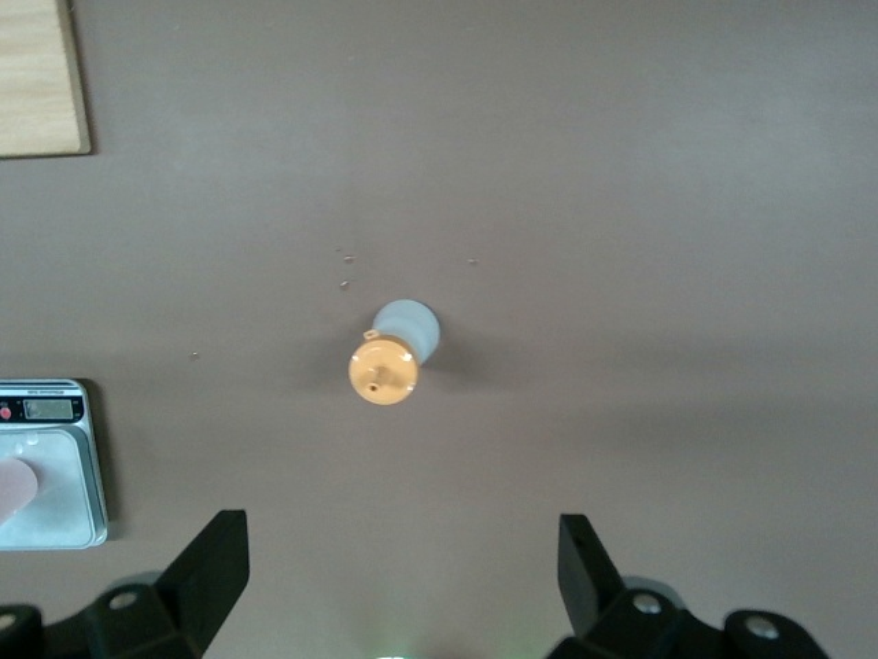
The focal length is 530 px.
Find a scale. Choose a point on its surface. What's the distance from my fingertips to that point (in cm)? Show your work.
Where the fingertips would meet: pixel (407, 525), depth ~ 16.4 cm
Scale: pixel (47, 433), depth ~ 58.0 cm
Ahead = object depth - fingertip depth = 58.0 - 16.4 = 41.6 cm
Right of the fingertips ~ -42.5 cm
Down from the fingertips ~ 5.2 cm
Straight-line distance = sqrt(ahead**2 + right**2 + down**2) = sqrt(41.6**2 + (-42.5)**2 + 5.2**2) = 59.7 cm
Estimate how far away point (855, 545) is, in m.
0.595
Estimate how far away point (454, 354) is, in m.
0.574
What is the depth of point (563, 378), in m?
0.573
